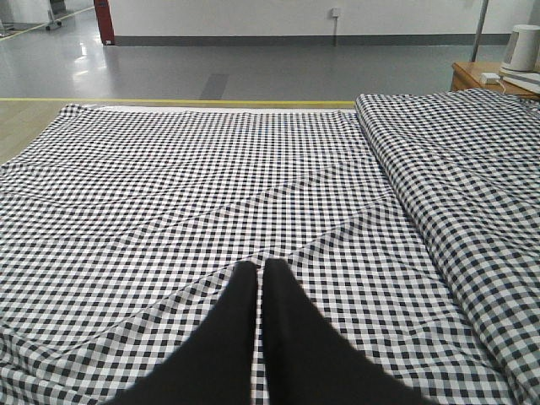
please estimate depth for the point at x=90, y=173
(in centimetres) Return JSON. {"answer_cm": 110.4}
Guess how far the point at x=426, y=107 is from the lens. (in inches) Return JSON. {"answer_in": 49.4}
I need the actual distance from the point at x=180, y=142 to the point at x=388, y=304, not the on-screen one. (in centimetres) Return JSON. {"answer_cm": 80.9}
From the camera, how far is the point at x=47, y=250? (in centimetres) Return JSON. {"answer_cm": 83.0}
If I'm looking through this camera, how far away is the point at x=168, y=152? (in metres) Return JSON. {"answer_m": 1.215}
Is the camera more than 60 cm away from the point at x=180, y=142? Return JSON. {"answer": true}
